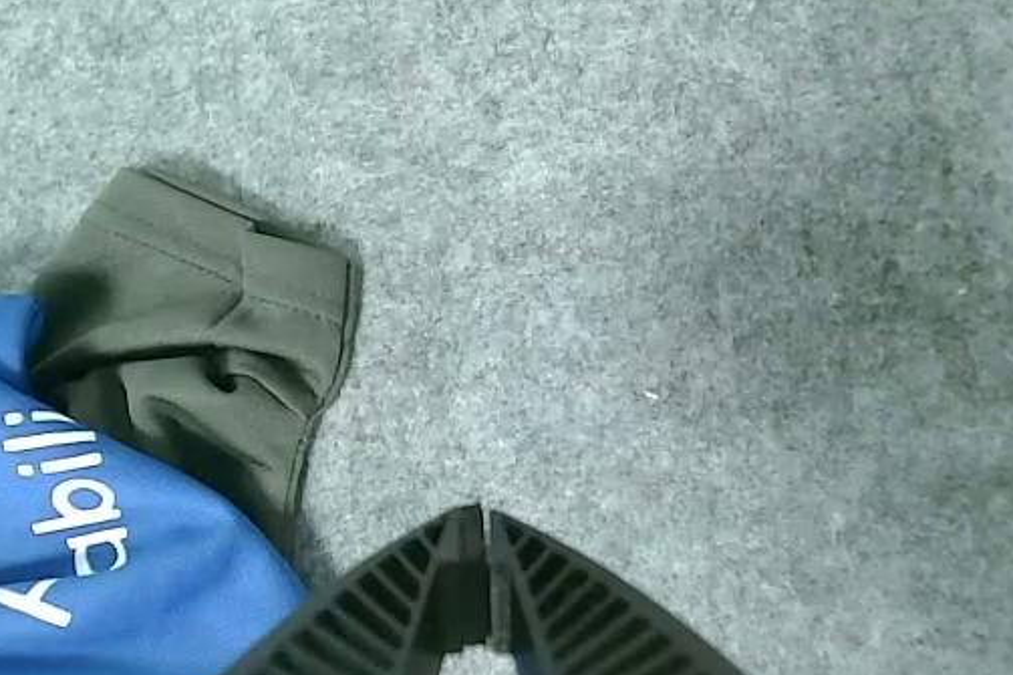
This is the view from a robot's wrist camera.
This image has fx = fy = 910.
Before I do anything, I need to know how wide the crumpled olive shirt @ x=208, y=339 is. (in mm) 83 millimetres
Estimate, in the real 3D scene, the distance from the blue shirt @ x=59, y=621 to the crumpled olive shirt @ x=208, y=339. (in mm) Straight line: 71 millimetres.
